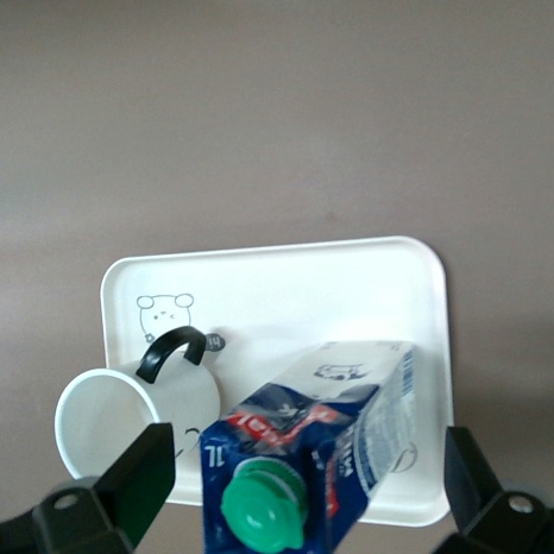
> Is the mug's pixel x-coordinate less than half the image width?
yes
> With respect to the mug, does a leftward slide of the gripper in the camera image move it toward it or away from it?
toward it
